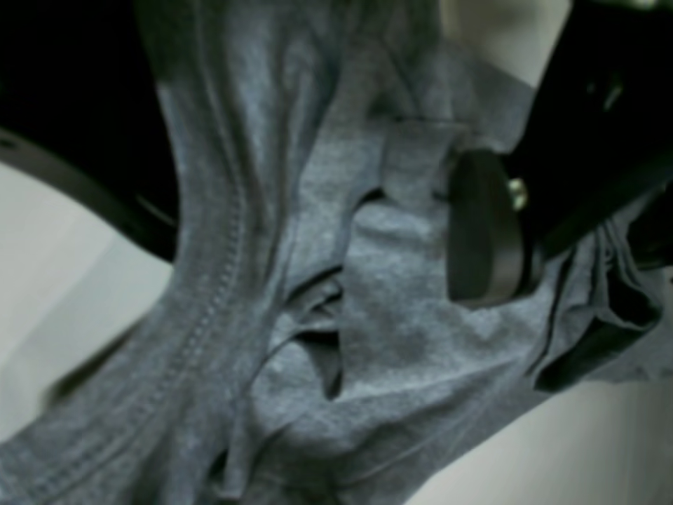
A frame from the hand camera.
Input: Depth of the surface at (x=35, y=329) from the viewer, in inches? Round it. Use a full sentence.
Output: From where the picture was taken, the surface at (x=35, y=329) is about 4 in away.
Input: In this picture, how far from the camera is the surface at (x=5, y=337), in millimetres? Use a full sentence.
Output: The distance from the camera to the surface at (x=5, y=337) is 95 mm.
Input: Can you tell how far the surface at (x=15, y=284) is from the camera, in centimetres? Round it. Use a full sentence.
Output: From the lens, the surface at (x=15, y=284) is about 10 cm away.
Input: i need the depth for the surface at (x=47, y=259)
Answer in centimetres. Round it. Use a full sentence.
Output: Along the camera's viewing axis, the surface at (x=47, y=259) is 10 cm out.
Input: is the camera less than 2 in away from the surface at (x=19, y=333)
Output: No
